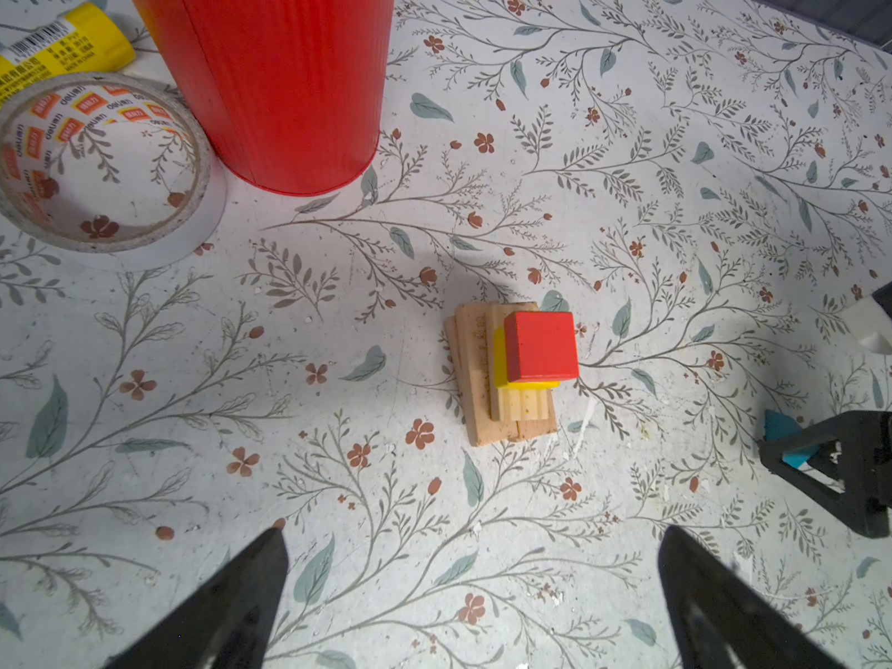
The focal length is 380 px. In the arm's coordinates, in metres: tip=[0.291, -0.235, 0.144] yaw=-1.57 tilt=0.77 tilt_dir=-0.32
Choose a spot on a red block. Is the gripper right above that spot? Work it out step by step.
Red block: pixel (540, 333)
Spot straight below the gripper: (402, 490)
Gap right in the image ≈ 0.051 m
Gap up in the image ≈ 0.070 m
Image right, in the arm's axes = (cos(yaw), sin(yaw)) = (cos(-1.57), sin(-1.57)) = (0.001, -1.000)
Image up, in the arm's axes = (-sin(yaw), cos(yaw)) = (1.000, 0.001)
Move = gap right × image right + gap up × image up = 0.051 × (0.001, -1.000) + 0.070 × (1.000, 0.001) = (0.070, -0.051) m
Goal = tip + move = (0.291, -0.235) + (0.070, -0.051) = (0.361, -0.286) m
Distance to move = √(0.070² + (-0.051)²) = 0.087 m
Lined up (within 0.02 m)? 0.087 ≥ 0.02, so no
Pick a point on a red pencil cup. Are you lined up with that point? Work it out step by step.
Red pencil cup: pixel (276, 66)
Spot straight below the gripper: (402, 490)
Gap right in the image ≈ -0.069 m
Gap up in the image ≈ 0.162 m
Image right, in the arm's axes = (cos(yaw), sin(yaw)) = (cos(-1.57), sin(-1.57)) = (0.001, -1.000)
Image up, in the arm's axes = (-sin(yaw), cos(yaw)) = (1.000, 0.001)
Move = gap right × image right + gap up × image up = -0.069 × (0.001, -1.000) + 0.162 × (1.000, 0.001) = (0.162, 0.069) m
Goal = tip + move = (0.291, -0.235) + (0.162, 0.069) = (0.453, -0.166) m
Distance to move = √(0.162² + 0.069²) = 0.176 m
Lined up (within 0.02 m)? 0.176 ≥ 0.02, so no
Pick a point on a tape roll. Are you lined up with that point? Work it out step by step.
Tape roll: pixel (101, 170)
Spot straight below the gripper: (402, 490)
Gap right in the image ≈ -0.169 m
Gap up in the image ≈ 0.159 m
Image right, in the arm's axes = (cos(yaw), sin(yaw)) = (cos(-1.57), sin(-1.57)) = (0.001, -1.000)
Image up, in the arm's axes = (-sin(yaw), cos(yaw)) = (1.000, 0.001)
Move = gap right × image right + gap up × image up = -0.169 × (0.001, -1.000) + 0.159 × (1.000, 0.001) = (0.159, 0.169) m
Goal = tip + move = (0.291, -0.235) + (0.159, 0.169) = (0.450, -0.066) m
Distance to move = √(0.159² + 0.169²) = 0.232 m
Lined up (within 0.02 m)? 0.232 ≥ 0.02, so no
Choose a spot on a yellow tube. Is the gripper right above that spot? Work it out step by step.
Yellow tube: pixel (79, 43)
Spot straight below the gripper: (402, 490)
Gap right in the image ≈ -0.176 m
Gap up in the image ≈ 0.210 m
Image right, in the arm's axes = (cos(yaw), sin(yaw)) = (cos(-1.57), sin(-1.57)) = (0.001, -1.000)
Image up, in the arm's axes = (-sin(yaw), cos(yaw)) = (1.000, 0.001)
Move = gap right × image right + gap up × image up = -0.176 × (0.001, -1.000) + 0.210 × (1.000, 0.001) = (0.210, 0.176) m
Goal = tip + move = (0.291, -0.235) + (0.210, 0.176) = (0.501, -0.059) m
Distance to move = √(0.210² + 0.176²) = 0.274 m
Lined up (within 0.02 m)? 0.274 ≥ 0.02, so no
